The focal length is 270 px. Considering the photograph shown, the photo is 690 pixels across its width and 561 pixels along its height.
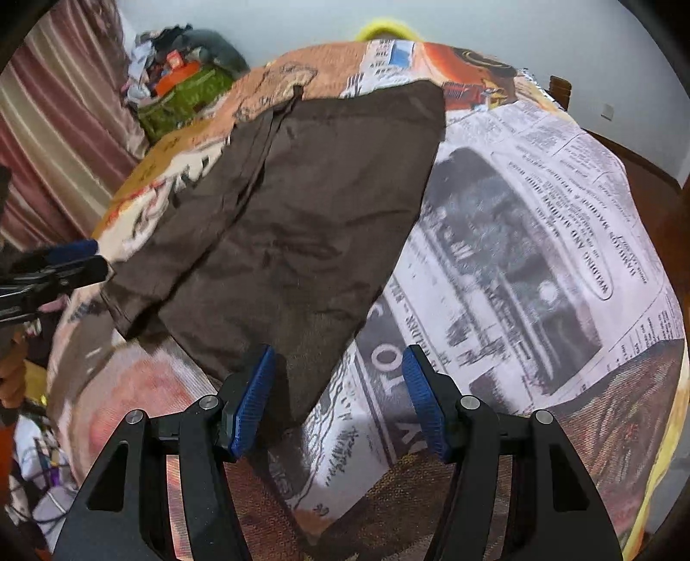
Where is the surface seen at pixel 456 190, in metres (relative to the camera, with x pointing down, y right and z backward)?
(-0.064, 0.080, -0.157)

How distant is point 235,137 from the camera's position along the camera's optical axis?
24.4cm

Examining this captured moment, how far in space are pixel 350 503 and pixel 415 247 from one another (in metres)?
0.142

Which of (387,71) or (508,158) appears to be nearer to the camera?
(508,158)

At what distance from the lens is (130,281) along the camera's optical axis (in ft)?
0.480

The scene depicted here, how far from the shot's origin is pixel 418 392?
3.59 inches

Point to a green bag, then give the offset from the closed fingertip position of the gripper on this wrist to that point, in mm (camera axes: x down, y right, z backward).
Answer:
(186, 95), offset (-1081, -824, -861)

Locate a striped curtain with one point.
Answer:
[51,129]

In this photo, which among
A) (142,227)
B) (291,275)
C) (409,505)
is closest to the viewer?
(409,505)

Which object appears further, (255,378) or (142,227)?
(142,227)

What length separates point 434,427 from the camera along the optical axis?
71 mm

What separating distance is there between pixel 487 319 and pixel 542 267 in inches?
1.86

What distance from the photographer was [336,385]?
120mm

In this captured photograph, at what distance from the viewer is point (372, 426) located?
106 mm

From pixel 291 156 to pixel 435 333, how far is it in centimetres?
17.8

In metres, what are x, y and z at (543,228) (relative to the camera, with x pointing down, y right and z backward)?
(-0.035, 0.123, -0.121)

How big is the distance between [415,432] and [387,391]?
24 millimetres

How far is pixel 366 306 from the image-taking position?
0.141m

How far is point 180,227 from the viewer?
0.181m
